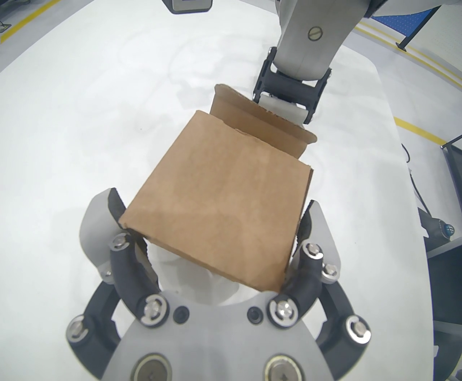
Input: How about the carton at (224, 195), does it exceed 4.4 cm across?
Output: Yes
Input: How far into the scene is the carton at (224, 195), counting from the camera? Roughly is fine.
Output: Roughly 0.10 m
